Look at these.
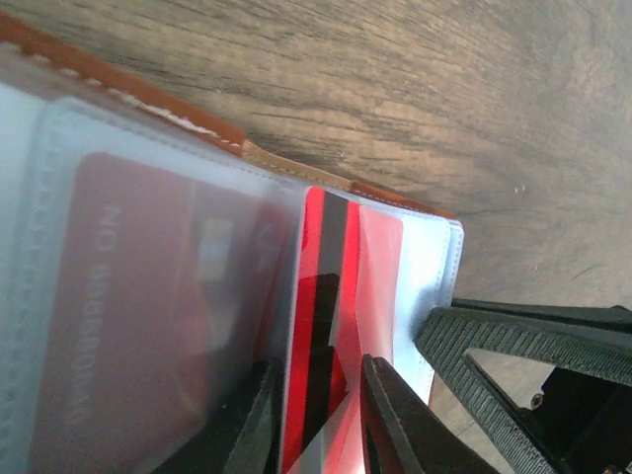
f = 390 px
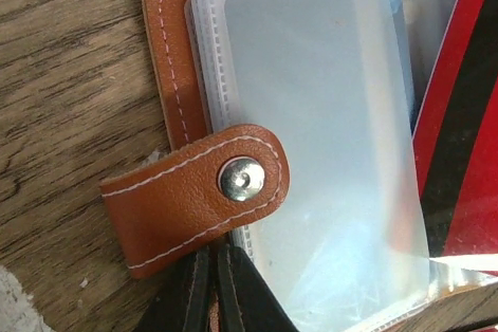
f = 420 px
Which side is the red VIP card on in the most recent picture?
Right.

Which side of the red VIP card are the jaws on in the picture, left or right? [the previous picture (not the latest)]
Right.

